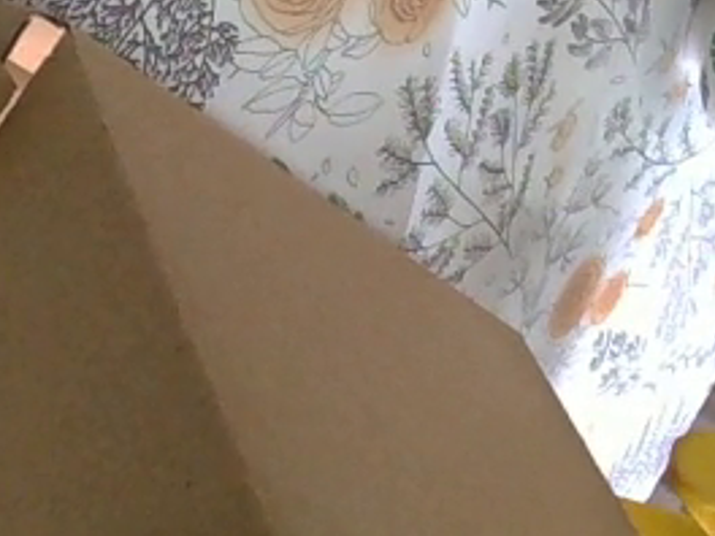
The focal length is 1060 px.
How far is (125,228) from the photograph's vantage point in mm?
114

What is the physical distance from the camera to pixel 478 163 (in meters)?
0.318

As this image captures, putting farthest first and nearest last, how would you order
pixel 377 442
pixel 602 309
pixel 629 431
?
pixel 629 431 > pixel 602 309 > pixel 377 442

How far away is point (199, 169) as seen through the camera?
14.0 cm

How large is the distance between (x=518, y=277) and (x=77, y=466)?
291mm

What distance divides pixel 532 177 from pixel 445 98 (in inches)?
3.07

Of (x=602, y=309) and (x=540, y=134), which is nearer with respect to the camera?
(x=540, y=134)

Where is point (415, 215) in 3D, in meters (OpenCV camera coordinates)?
(0.016, -0.015, 0.304)

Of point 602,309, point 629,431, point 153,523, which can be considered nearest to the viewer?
point 153,523

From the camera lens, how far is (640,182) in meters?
0.435

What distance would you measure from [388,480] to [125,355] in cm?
3.7

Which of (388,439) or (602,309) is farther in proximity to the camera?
(602,309)

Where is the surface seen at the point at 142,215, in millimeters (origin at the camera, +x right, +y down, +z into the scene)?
(-24, -6, 114)

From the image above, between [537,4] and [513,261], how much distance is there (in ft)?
0.339

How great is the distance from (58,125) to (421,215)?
19.2 centimetres

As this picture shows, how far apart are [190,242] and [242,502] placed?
0.116 ft

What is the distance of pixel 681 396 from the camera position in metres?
0.686

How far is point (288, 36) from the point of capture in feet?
0.729

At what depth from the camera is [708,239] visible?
0.555 metres

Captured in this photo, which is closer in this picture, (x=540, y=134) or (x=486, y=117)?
(x=486, y=117)

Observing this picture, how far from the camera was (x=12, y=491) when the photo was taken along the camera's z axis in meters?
0.112

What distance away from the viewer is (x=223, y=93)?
21.5 cm

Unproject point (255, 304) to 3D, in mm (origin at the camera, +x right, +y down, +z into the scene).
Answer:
(-12, 4, 128)
